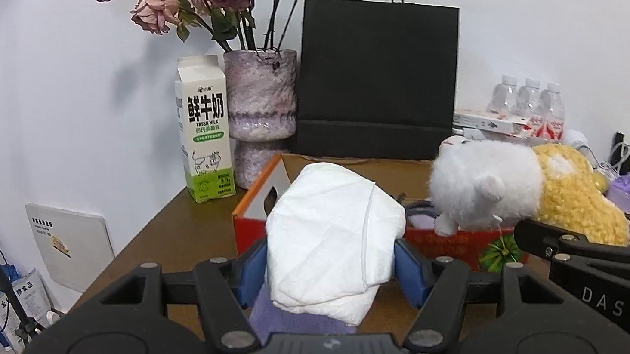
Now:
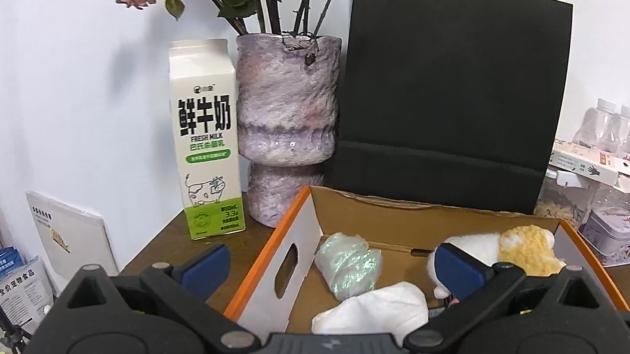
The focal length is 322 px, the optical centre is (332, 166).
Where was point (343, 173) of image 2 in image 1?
[303, 143]
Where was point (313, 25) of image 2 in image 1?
[277, 42]
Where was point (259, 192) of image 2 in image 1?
[244, 165]
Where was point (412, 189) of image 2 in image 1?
[353, 150]
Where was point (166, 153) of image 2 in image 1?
[164, 147]
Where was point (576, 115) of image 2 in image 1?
[487, 90]
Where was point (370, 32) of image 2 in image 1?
[315, 45]
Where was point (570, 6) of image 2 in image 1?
[457, 9]
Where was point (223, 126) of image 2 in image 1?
[219, 115]
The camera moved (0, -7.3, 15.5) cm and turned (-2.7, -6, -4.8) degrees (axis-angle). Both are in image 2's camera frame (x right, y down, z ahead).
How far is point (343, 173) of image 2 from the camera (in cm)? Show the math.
In image 1: (303, 143)
Lens distortion: small
With the camera's turn undone = (303, 143) rotated by (2.7, 6, 4.8) degrees = (339, 127)
Shift in y = 127 − 173 = -46 px
Pixels from centre = 127 − 166 = -39 px
Depth = (focal length × move down − pixels from centre × move ahead) / shift = (322 × (-7.3) − (-39) × 15.5) / (-46) = (-2350.6 − (-604.5)) / (-46) = -1746.1 / (-46) = 38.0 cm
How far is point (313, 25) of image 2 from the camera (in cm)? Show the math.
In image 1: (277, 42)
Lens distortion: too large to triangulate
Depth ≈ 41.8 cm
